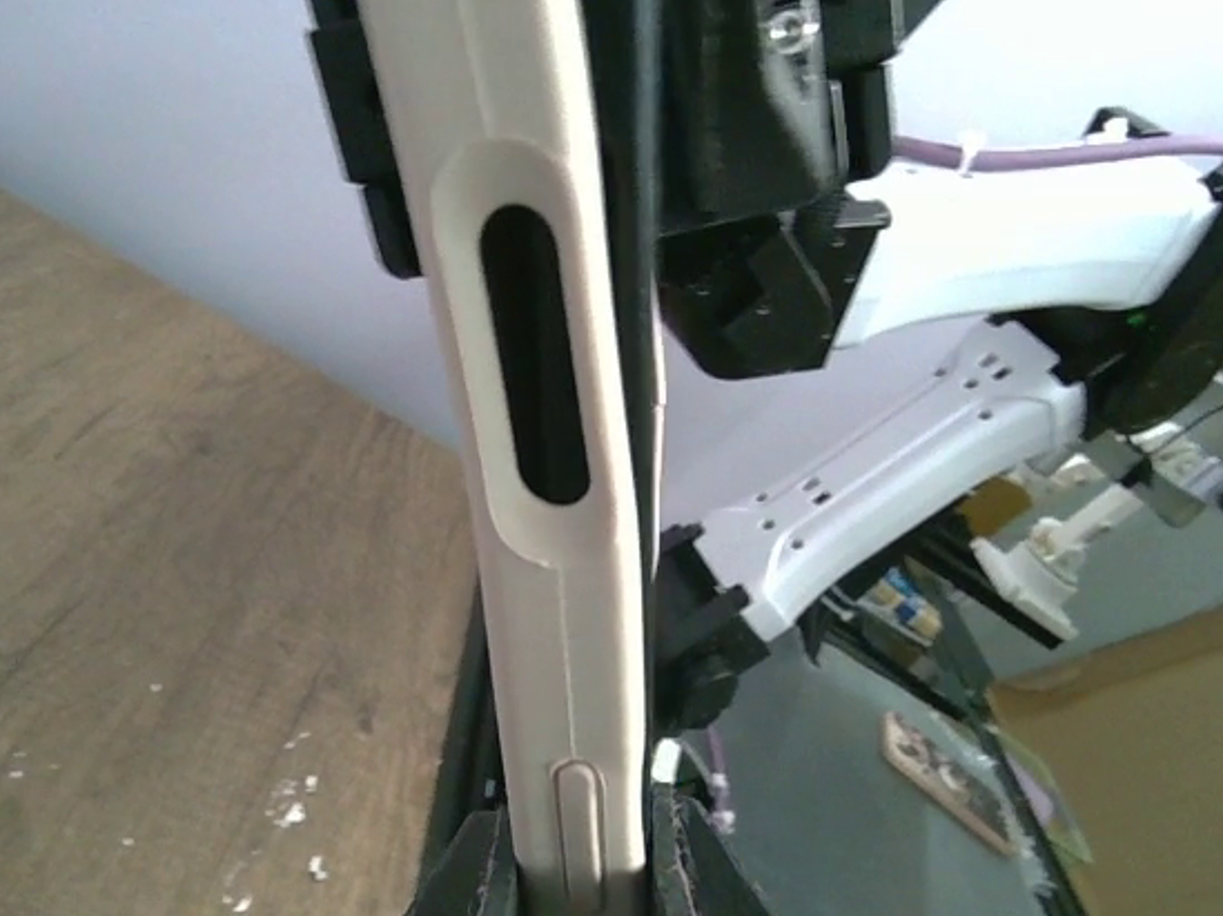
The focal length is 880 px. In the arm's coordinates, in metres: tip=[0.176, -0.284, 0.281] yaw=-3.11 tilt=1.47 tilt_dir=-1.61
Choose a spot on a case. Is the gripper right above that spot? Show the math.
Case: at (537, 556)
Spot straight below the gripper: below the image
Offset right in the image: about -0.027 m
Offset up in the image: about -0.008 m, ignoring height (the point only appears above the landing spot because of the viewpoint)
Image right, in the arm's axes = (cos(yaw), sin(yaw)) = (cos(-3.11), sin(-3.11)) = (-1.000, -0.032)
Image up, in the arm's axes = (-sin(yaw), cos(yaw)) = (0.032, -1.000)
Move = offset right * image right + offset up * image up = -0.027 * (-1.000, -0.032) + (-0.008) * (0.032, -1.000) = (0.027, 0.009) m
Goal = tip + move = (0.176, -0.284) + (0.027, 0.009) = (0.203, -0.275) m
Length of the move = sqrt(0.027^2 + 0.009^2) = 0.028 m
Lined up (within 0.02 m)? 0.028 >= 0.02, so no
